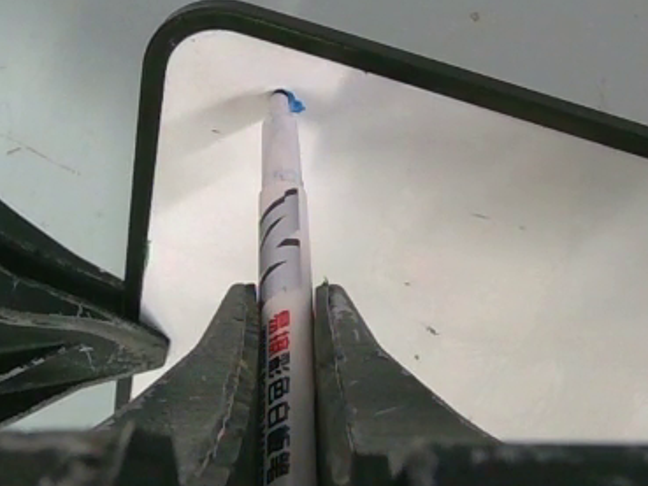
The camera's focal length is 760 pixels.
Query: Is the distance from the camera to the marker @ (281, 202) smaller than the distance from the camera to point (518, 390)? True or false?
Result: True
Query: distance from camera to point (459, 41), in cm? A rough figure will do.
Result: Approximately 34 centimeters.
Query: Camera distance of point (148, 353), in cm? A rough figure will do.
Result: Somewhere near 25 centimeters.
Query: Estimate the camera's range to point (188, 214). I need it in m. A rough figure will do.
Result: Maybe 0.21 meters.
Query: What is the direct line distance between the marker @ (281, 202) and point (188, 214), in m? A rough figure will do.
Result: It's about 0.07 meters.
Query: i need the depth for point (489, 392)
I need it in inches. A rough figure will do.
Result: Its depth is about 10 inches.
